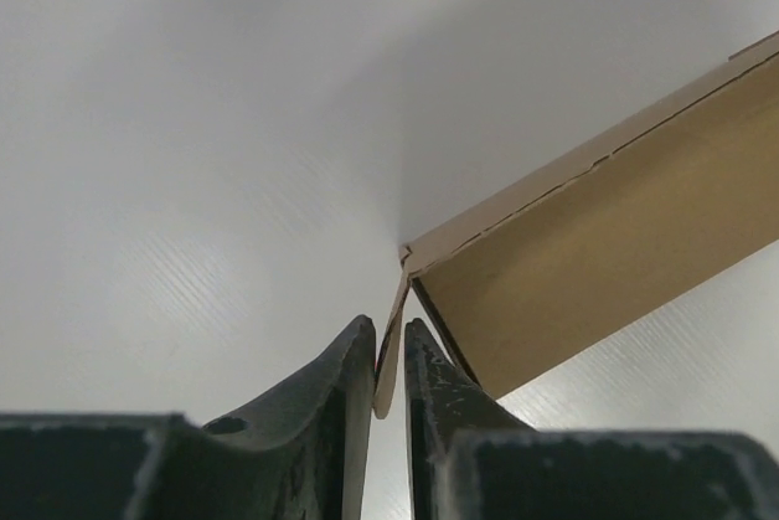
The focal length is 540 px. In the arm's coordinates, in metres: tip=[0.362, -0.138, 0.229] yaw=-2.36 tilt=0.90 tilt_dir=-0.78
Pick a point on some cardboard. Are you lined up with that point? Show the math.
Cardboard: at (749, 152)
Going straight down, the gripper lands at: (405, 293)
Offset right in the picture ≈ 0.121 m
Offset up in the picture ≈ 0.058 m
Picture right, in the arm's axes = (cos(yaw), sin(yaw)) = (cos(-2.36), sin(-2.36)) = (-0.710, -0.704)
Picture up, in the arm's axes = (-sin(yaw), cos(yaw)) = (0.704, -0.710)
Move = offset right × picture right + offset up × picture up = 0.121 × (-0.710, -0.704) + 0.058 × (0.704, -0.710) = (-0.045, -0.126) m
New position = tip + move = (0.362, -0.138) + (-0.045, -0.126) = (0.317, -0.264) m
Distance to move = √((-0.045)² + (-0.126)²) = 0.134 m
Lined up (within 0.02 m)? 0.134 ≥ 0.02, so no
